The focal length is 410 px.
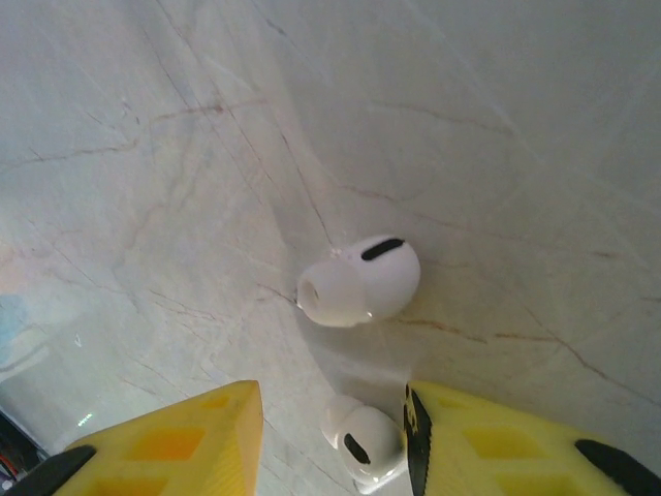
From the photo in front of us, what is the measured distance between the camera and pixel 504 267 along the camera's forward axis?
2.76 inches

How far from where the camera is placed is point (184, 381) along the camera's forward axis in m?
0.15

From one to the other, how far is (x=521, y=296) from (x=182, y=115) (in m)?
0.09

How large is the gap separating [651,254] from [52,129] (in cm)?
16.3

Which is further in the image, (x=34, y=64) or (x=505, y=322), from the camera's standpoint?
(x=34, y=64)

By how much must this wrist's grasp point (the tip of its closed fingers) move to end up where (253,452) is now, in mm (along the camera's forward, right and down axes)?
(-9, -17, 7)

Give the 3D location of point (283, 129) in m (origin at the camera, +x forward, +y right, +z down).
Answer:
(0.084, -0.009, -0.025)

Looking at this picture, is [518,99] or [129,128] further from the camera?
[129,128]

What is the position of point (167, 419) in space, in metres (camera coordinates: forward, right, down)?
(0.072, -0.028, 0.030)

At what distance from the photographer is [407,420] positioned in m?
0.09

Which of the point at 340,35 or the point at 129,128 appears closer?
the point at 340,35

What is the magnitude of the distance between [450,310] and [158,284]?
0.318ft

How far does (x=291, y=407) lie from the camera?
120 mm

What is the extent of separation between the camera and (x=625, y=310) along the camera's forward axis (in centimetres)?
6.3

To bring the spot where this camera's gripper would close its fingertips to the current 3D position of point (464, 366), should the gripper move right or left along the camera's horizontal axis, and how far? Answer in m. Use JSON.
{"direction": "right", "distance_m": 0.027}

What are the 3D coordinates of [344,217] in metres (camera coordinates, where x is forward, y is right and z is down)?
(0.084, 0.004, -0.007)

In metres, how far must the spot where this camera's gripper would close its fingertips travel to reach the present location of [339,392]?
0.01

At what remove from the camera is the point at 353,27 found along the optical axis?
6.9 centimetres

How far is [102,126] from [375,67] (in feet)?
0.29

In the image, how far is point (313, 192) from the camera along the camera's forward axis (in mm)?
86

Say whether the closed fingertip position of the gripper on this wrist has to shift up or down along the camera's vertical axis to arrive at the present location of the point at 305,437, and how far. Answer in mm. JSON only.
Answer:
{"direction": "down", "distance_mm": 22}

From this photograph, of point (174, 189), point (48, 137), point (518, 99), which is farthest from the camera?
point (48, 137)

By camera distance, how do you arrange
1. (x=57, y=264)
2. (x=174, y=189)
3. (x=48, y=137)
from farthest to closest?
(x=57, y=264) > (x=48, y=137) > (x=174, y=189)

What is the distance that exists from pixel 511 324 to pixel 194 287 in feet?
0.29

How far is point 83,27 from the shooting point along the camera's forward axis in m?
0.11

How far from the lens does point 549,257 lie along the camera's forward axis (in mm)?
66

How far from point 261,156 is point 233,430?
0.06 m
